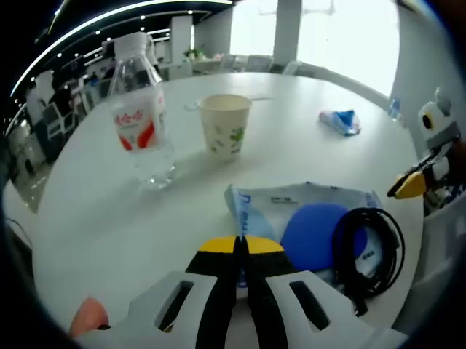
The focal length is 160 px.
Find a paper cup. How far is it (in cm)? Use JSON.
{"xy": [225, 124], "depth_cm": 17.4}
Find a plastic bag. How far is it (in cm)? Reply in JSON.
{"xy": [306, 211], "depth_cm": 14.5}
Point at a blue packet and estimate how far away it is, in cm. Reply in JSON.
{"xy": [340, 121], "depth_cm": 32.1}
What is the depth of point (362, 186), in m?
0.195
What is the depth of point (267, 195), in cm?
16.1
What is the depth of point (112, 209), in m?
0.142
